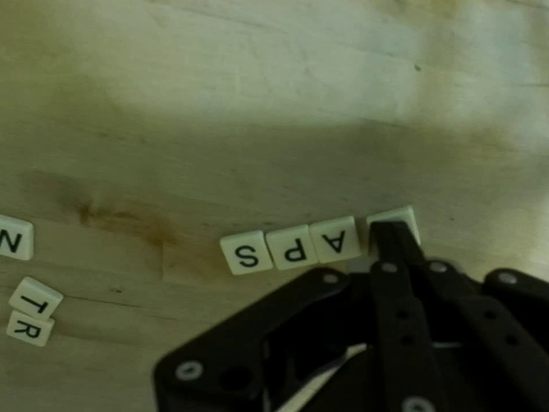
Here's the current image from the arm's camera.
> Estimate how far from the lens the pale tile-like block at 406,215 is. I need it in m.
0.166 metres
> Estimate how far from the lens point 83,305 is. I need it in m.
0.210 metres
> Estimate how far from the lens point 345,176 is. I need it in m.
0.161 metres
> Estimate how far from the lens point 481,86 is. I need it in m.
0.139 metres
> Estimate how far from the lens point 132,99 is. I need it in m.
0.154 metres
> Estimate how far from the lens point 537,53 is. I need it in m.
0.131 metres
